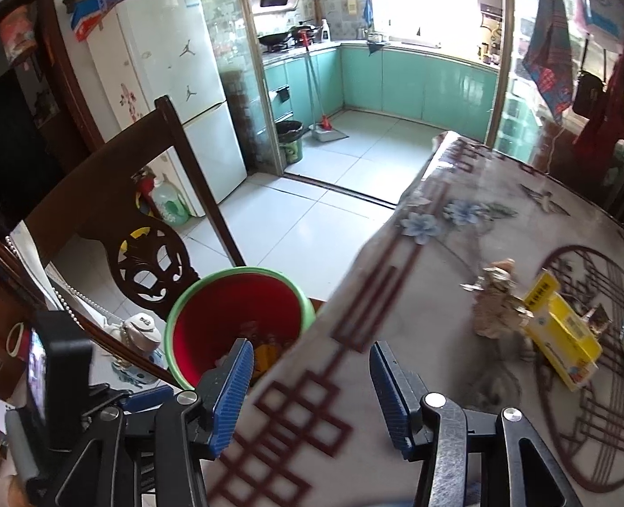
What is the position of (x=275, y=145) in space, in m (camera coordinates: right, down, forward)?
(-0.232, -0.714, 1.696)

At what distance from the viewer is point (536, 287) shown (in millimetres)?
243

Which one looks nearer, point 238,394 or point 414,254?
point 238,394

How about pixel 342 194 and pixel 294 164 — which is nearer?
pixel 342 194

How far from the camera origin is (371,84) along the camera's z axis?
2.287 meters

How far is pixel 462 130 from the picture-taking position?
2.114m

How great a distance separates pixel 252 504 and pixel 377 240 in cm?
36.2

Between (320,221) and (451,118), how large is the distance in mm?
1763

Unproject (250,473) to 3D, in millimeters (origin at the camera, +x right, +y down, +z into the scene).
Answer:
(-59, 209, 196)

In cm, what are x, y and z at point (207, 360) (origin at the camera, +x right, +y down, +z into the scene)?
(-20.6, 20.9, 48.4)

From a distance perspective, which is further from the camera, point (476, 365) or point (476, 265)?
point (476, 265)

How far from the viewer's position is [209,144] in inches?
58.00

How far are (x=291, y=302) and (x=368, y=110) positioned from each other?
268.5cm

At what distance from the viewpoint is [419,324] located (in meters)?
0.285

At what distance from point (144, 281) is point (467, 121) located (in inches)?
105.06

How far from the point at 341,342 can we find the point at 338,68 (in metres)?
2.753

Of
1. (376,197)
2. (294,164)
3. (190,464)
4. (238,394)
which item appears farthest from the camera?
(294,164)

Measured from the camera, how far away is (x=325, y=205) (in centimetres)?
159.9

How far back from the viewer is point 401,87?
215.8 centimetres

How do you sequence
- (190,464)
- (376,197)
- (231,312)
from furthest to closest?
(376,197) → (231,312) → (190,464)

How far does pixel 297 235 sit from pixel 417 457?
141.3 centimetres

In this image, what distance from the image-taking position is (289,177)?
72.16 inches

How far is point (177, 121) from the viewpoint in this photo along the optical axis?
430mm
